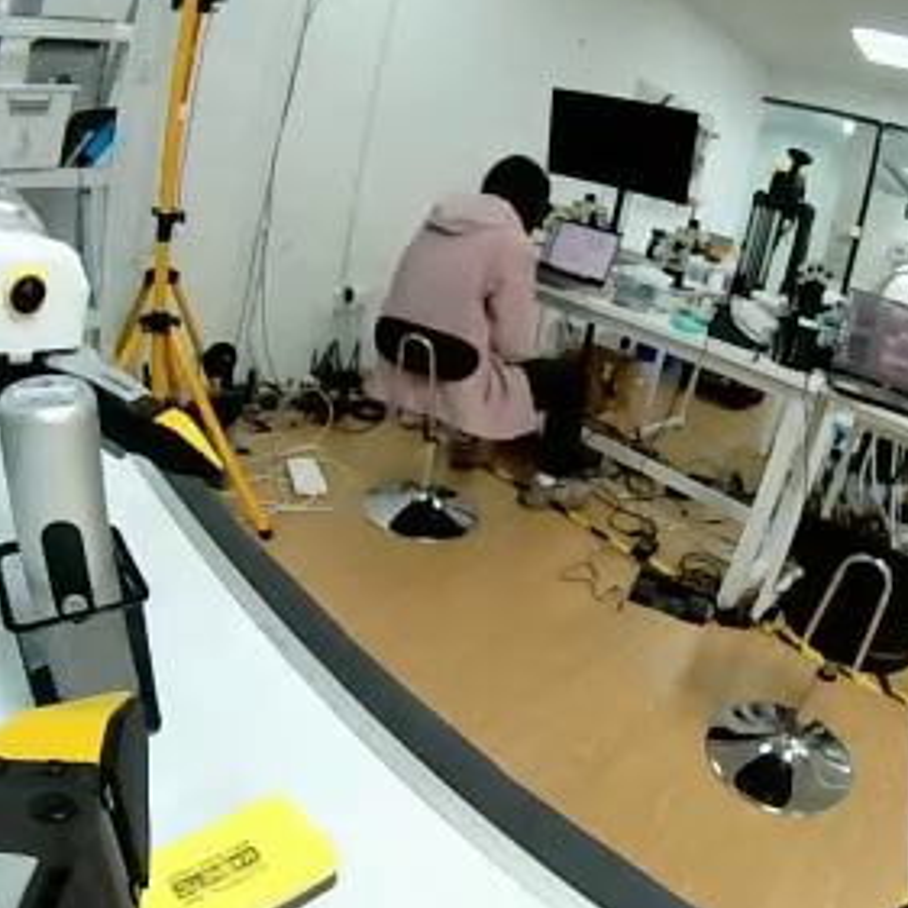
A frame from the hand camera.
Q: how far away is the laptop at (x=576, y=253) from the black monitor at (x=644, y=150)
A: It comes to 52.1 cm.
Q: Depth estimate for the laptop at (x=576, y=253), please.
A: About 223.8 cm.
